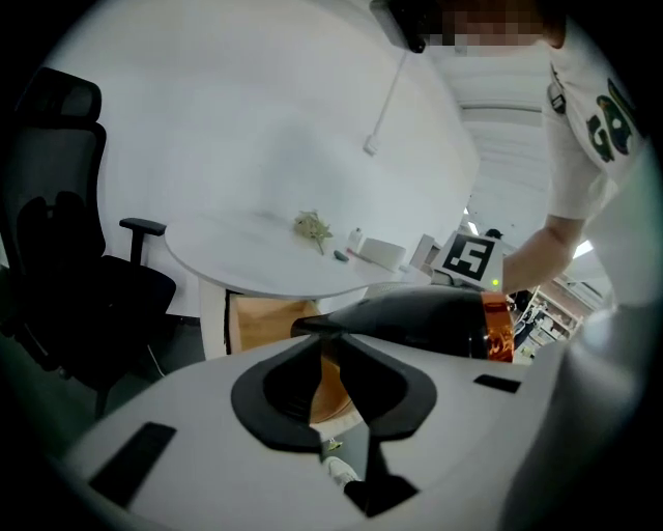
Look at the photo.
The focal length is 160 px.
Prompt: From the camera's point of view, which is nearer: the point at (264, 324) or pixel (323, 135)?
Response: point at (264, 324)

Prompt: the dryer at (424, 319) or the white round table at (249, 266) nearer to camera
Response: dryer

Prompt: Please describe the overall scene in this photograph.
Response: The photograph shows an indoor room with white walls, in which a white table with a rounded edge holds a few small items, including a pale flower-like decoration. A black office chair stands on the left, and a person in a white short-sleeved top is on the right. In the foreground are the dark jaws of a gripper and a glossy black object with a copper-coloured end.

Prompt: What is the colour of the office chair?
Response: Black

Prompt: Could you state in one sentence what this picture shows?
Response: The picture shows a wide-angle view past a gripper's black jaws towards a white table, an office chair and a person standing at the right.

